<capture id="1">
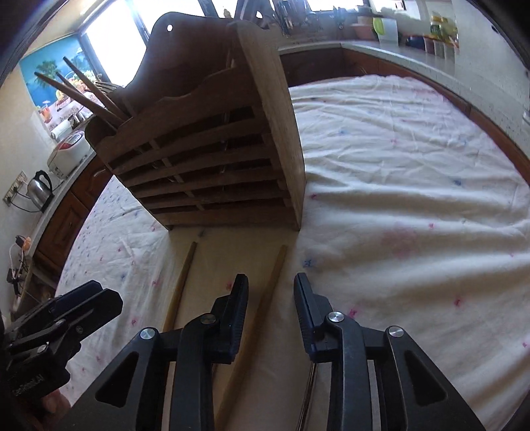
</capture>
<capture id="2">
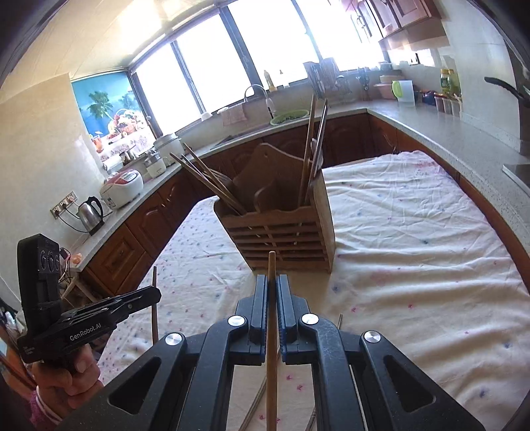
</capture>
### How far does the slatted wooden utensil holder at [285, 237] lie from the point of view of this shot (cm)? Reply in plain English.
From the lens, the slatted wooden utensil holder at [285, 237] is about 27.1 cm away.

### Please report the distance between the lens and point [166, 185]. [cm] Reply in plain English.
Point [166, 185] has a depth from the camera of 132.4 cm.

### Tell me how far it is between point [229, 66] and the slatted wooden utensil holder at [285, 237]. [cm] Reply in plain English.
A straight line from point [229, 66] to the slatted wooden utensil holder at [285, 237] would be 208.0 cm long.

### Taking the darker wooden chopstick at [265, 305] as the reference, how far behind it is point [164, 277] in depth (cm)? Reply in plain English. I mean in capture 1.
From the viewpoint, point [164, 277] is farther than the darker wooden chopstick at [265, 305] by approximately 3.6 cm.

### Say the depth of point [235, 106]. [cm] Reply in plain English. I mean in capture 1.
The camera is separated from point [235, 106] by 8.0 cm.

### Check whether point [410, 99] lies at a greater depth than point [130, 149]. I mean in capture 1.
Yep

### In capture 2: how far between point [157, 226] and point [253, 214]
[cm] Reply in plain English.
The vector from point [157, 226] to point [253, 214] has a length of 119.0 cm.

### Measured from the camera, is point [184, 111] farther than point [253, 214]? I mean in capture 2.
Yep

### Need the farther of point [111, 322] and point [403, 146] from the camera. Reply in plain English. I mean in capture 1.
Between point [111, 322] and point [403, 146], the greater distance from the camera belongs to point [403, 146].

